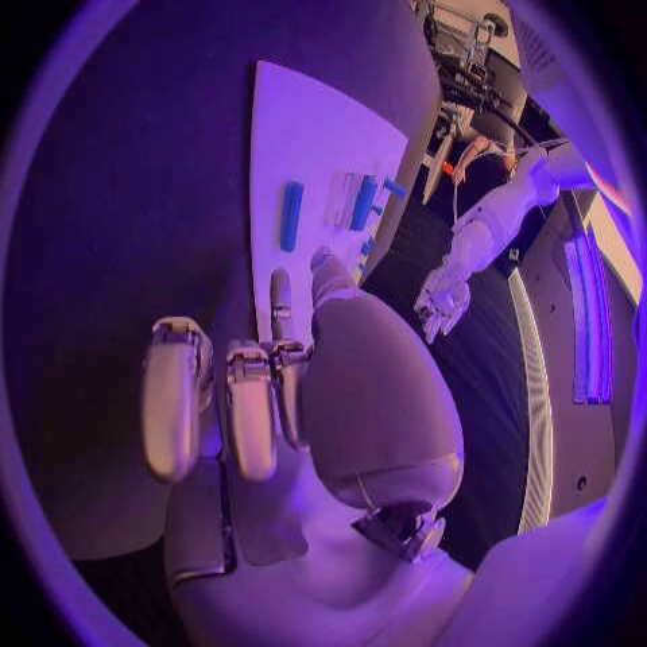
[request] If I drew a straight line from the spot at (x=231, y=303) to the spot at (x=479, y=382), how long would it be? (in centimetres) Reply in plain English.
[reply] Going straight from the spot at (x=231, y=303) to the spot at (x=479, y=382) covers 160.1 centimetres.
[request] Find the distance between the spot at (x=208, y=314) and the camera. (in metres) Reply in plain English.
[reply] Measured from the camera, the spot at (x=208, y=314) is 0.134 metres away.
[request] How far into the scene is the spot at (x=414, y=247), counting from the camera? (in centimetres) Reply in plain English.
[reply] Relative to the camera, the spot at (x=414, y=247) sits at a depth of 156.4 centimetres.
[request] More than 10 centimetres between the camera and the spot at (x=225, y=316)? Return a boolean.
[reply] true
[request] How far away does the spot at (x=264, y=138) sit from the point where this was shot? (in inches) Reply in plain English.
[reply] The depth of the spot at (x=264, y=138) is 3.8 inches.
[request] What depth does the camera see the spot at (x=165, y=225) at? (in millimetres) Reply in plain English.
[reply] Along the camera's viewing axis, the spot at (x=165, y=225) is 75 millimetres out.
